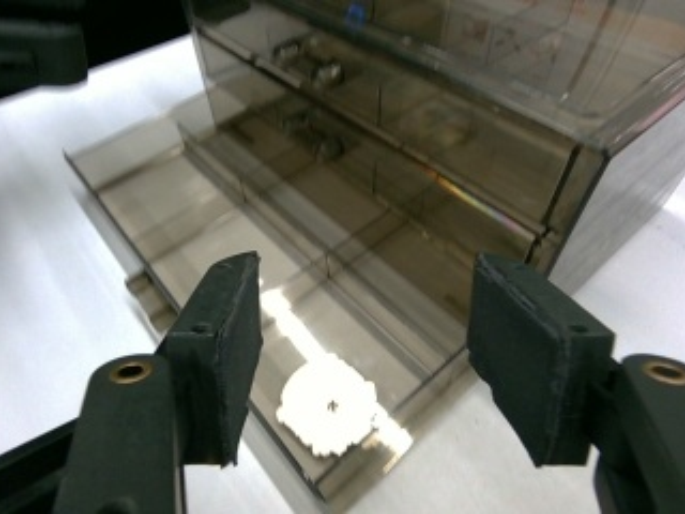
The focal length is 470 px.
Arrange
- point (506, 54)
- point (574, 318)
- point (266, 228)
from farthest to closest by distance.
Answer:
point (266, 228)
point (506, 54)
point (574, 318)

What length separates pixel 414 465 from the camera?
0.167 metres

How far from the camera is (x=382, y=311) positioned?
210 millimetres

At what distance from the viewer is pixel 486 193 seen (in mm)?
152

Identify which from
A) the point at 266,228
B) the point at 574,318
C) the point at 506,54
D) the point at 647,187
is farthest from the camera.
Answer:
the point at 266,228

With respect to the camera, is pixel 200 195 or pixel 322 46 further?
pixel 200 195

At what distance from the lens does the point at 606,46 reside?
150 millimetres

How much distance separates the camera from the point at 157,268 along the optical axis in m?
0.230

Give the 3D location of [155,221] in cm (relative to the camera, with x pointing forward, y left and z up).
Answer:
(25.2, 10.3, 2.0)

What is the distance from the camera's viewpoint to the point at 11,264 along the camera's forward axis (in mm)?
238

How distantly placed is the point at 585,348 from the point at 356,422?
0.413 ft

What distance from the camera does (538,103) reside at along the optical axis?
0.418ft

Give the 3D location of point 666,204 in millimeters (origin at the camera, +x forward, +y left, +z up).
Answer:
(247, -168, 27)

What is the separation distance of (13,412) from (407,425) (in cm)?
15.9

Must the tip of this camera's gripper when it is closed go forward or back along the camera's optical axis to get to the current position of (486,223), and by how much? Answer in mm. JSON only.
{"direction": "forward", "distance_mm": 47}

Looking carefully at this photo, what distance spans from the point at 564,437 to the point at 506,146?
0.090 metres

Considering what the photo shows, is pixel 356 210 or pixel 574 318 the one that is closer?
pixel 574 318

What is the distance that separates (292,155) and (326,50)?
3.33 inches

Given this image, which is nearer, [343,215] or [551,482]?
[551,482]

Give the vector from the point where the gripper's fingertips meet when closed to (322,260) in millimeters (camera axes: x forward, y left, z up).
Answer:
(117, 15, 5)

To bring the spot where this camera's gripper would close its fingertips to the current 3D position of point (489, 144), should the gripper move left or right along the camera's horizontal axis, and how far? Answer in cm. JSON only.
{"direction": "right", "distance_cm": 3.9}

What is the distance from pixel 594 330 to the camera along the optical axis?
6.7cm

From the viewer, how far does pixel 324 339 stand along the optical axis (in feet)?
0.664

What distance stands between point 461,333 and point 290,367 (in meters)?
0.074

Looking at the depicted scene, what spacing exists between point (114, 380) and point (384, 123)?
0.137 metres

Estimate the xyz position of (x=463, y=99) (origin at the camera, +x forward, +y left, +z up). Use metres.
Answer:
(0.139, -0.036, 0.047)

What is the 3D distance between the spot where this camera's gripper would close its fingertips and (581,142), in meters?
0.065
